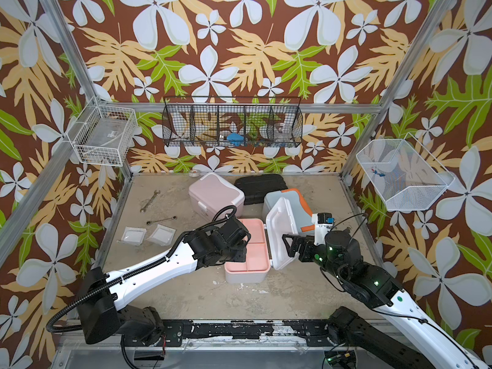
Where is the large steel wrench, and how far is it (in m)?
(142, 210), 1.083 m
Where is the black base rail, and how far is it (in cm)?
(173, 332), 76.0 cm
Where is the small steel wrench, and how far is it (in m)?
(148, 223), 1.037 m
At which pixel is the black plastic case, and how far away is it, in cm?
(254, 192), 98.2 cm
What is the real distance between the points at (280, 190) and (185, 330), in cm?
63.9
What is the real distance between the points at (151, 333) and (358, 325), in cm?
58.3
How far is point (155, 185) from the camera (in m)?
1.194
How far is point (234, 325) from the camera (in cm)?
78.6
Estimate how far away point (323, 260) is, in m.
0.588
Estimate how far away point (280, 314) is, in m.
0.800
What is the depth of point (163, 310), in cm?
80.9
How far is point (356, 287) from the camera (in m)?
0.496
